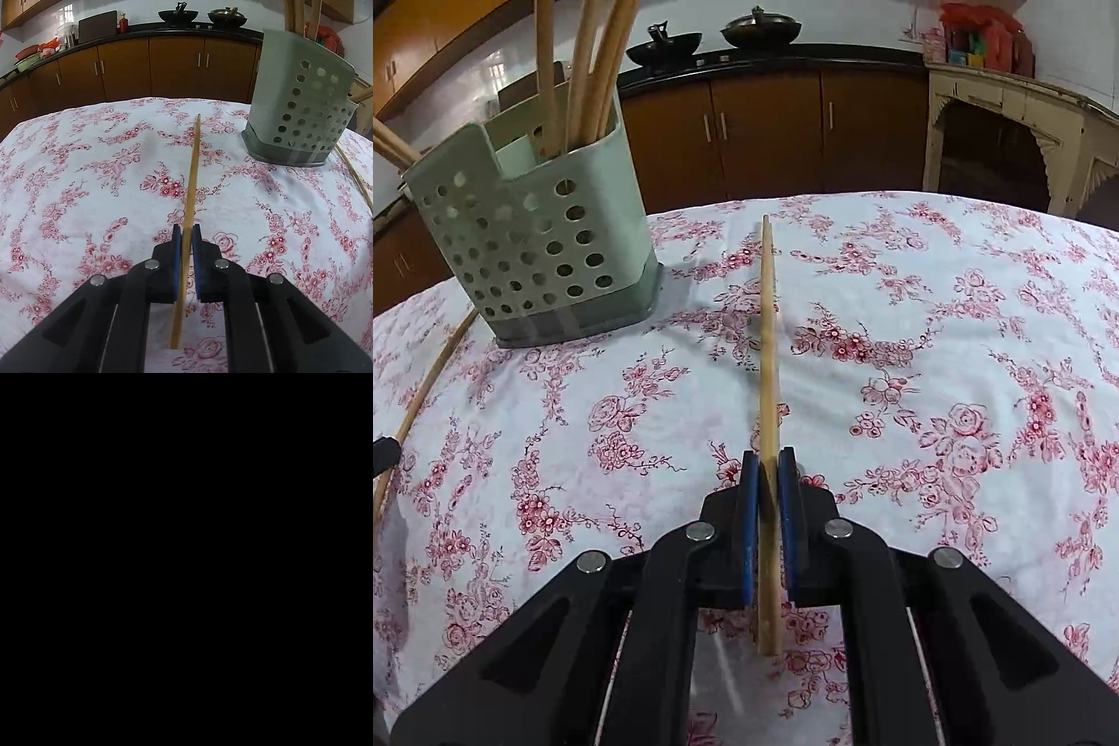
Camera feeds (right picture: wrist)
1. How far back from the lens is the spot at (965, 269)? Reply in plain English.
Around 20.2 cm.
2. What's the distance from my viewpoint to the spot at (512, 504)? Reply in plain English.
13.2 cm or so.
3. I need to know which is nearer the camera, the spot at (569, 237) or the spot at (929, 192). Reply in plain English.
The nearer one is the spot at (569, 237).
4. Distance of the spot at (797, 588) from camera < 2.7 cm? (Y/N)
N.
5. Which lies at a shorter distance from the camera: the spot at (878, 143) or the spot at (842, 441)? Reply in plain English.
Should be the spot at (842, 441).
